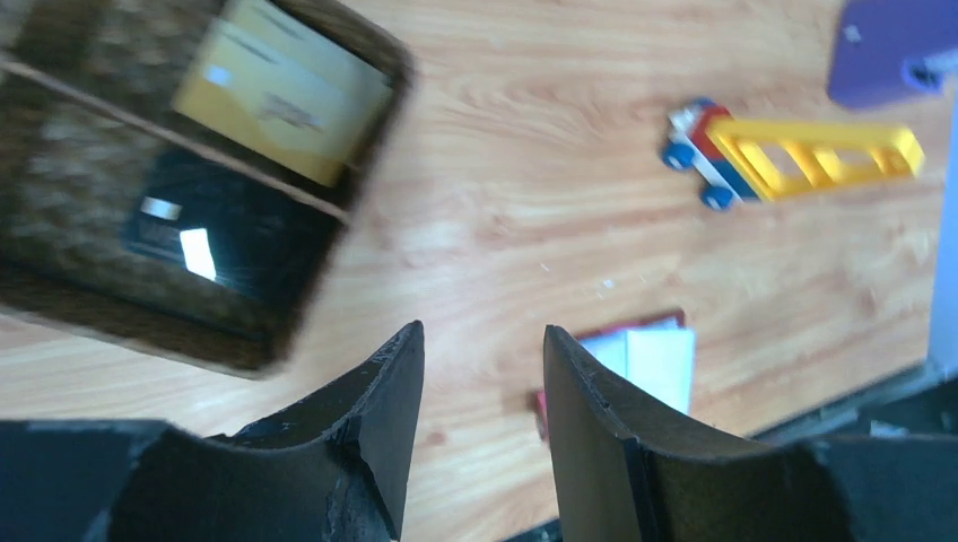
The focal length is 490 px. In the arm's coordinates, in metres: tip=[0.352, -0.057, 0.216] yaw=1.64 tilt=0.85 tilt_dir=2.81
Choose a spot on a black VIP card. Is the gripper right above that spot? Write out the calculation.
Black VIP card: pixel (214, 223)
Spot straight below the gripper: (360, 264)
Gap right in the picture ≈ -0.085 m
Gap up in the picture ≈ 0.029 m
Picture right, in the arm's axes = (cos(yaw), sin(yaw)) = (cos(1.64), sin(1.64)) = (-0.069, 0.998)
Picture up, in the arm's axes = (-sin(yaw), cos(yaw)) = (-0.998, -0.069)
Move = gap right × picture right + gap up × picture up = -0.085 × (-0.069, 0.998) + 0.029 × (-0.998, -0.069) = (-0.023, -0.087) m
Target = tip + move = (0.352, -0.057) + (-0.023, -0.087) = (0.329, -0.144) m
Distance to move = √((-0.023)² + (-0.087)²) = 0.090 m
Lined up (within 0.02 m)? 0.090 ≥ 0.02, so no
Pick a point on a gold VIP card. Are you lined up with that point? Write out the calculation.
Gold VIP card: pixel (251, 95)
Spot straight below the gripper: (360, 264)
Gap right in the picture ≈ -0.063 m
Gap up in the picture ≈ 0.099 m
Picture right, in the arm's axes = (cos(yaw), sin(yaw)) = (cos(1.64), sin(1.64)) = (-0.069, 0.998)
Picture up, in the arm's axes = (-sin(yaw), cos(yaw)) = (-0.998, -0.069)
Move = gap right × picture right + gap up × picture up = -0.063 × (-0.069, 0.998) + 0.099 × (-0.998, -0.069) = (-0.094, -0.070) m
Target = tip + move = (0.352, -0.057) + (-0.094, -0.070) = (0.258, -0.127) m
Distance to move = √((-0.094)² + (-0.070)²) = 0.117 m
Lined up (within 0.02 m)? 0.117 ≥ 0.02, so no
